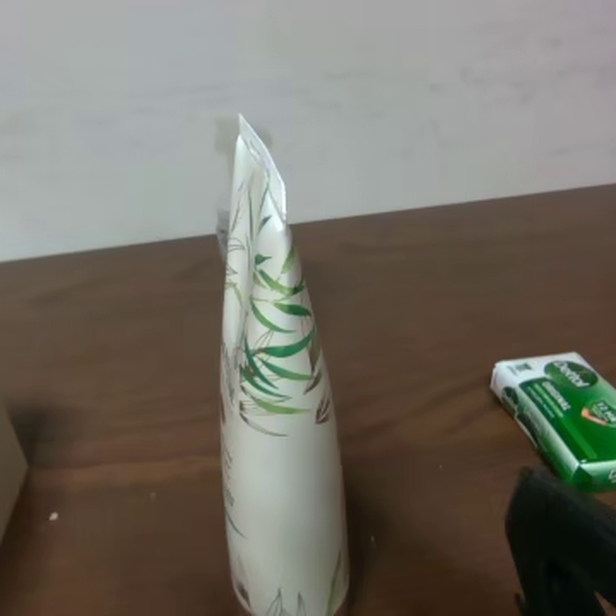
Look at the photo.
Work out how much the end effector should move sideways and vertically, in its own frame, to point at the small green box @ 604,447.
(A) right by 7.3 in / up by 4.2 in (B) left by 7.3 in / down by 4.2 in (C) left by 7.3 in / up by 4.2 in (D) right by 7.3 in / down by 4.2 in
(D) right by 7.3 in / down by 4.2 in
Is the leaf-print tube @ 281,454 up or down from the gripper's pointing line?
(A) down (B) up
(A) down
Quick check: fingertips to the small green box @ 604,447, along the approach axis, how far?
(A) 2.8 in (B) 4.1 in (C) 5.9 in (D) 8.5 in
(C) 5.9 in
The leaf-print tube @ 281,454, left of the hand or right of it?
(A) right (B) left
(A) right
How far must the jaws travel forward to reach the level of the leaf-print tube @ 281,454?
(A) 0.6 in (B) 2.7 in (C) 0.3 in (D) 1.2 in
(B) 2.7 in
